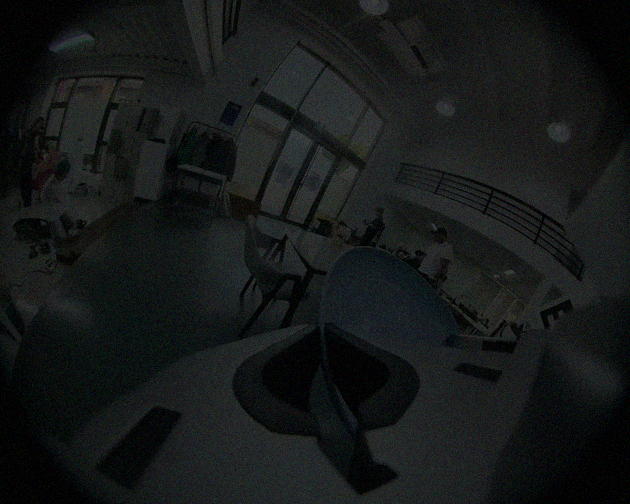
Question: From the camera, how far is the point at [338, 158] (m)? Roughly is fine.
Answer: 3.8

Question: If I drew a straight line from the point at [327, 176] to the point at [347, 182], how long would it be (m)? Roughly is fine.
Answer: 0.8

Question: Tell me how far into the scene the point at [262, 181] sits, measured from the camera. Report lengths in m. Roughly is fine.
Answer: 3.2

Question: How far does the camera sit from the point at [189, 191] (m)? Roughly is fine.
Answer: 1.7

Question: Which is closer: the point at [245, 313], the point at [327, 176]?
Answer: point at [245, 313]

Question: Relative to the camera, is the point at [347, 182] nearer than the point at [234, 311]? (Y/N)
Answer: N

